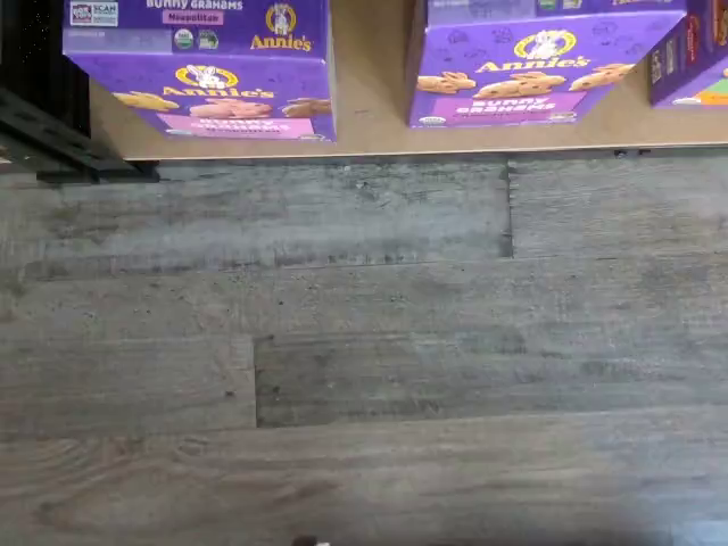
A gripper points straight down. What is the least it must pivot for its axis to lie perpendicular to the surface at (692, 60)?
89 degrees

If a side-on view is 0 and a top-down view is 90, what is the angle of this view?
86 degrees

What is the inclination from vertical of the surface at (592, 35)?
3 degrees

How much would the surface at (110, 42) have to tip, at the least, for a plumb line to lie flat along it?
81 degrees

